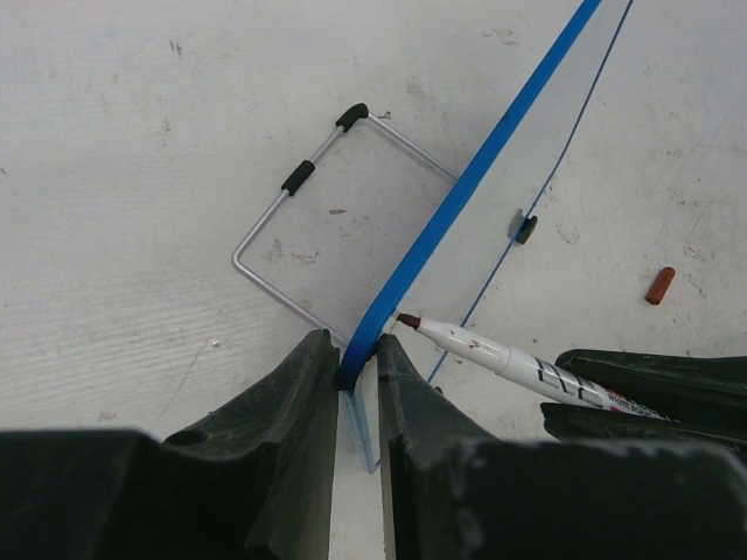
**Question:** how far from the blue strip located at 397,286 are the gripper tips right now
Give it in cm. Number only.
**Answer:** 2.5

**Question:** What's the left-right separation from the fingertips to the white marker, in cm? Number only. Use signs: + is left.
**Answer:** -5.2

